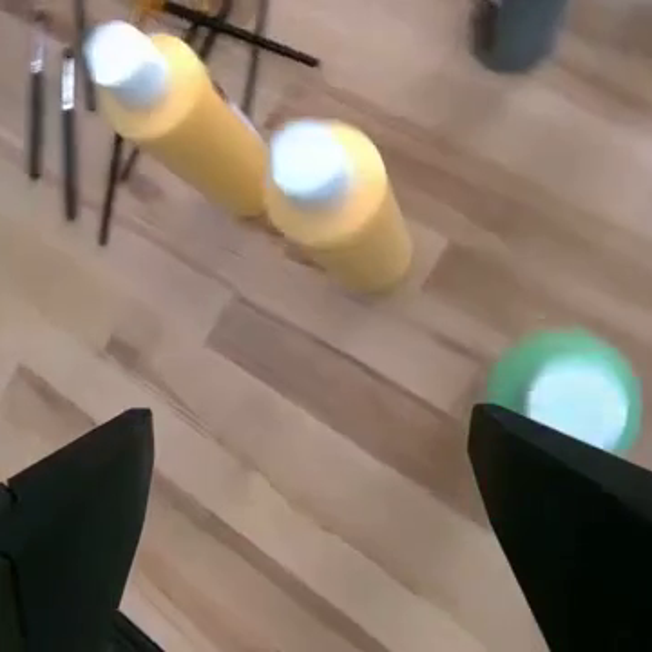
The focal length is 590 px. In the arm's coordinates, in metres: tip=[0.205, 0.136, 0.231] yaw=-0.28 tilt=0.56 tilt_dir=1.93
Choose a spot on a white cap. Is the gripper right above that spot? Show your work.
White cap: at (124, 57)
Going straight down, the gripper lands at: (438, 390)
Error right in the picture: about -0.105 m
Error up in the picture: about 0.137 m
Picture right, in the arm's axes = (cos(yaw), sin(yaw)) = (cos(-0.28), sin(-0.28)) = (0.961, -0.276)
Picture up, in the arm's axes = (-sin(yaw), cos(yaw)) = (0.276, 0.961)
Move = error right * picture right + error up * picture up = -0.105 * (0.961, -0.276) + 0.137 * (0.276, 0.961) = (-0.063, 0.161) m
Goal = tip + move = (0.205, 0.136) + (-0.063, 0.161) = (0.142, 0.297) m
Length of the move = sqrt((-0.063)^2 + 0.161^2) = 0.173 m
Lined up (within 0.02 m)? 0.173 >= 0.02, so no
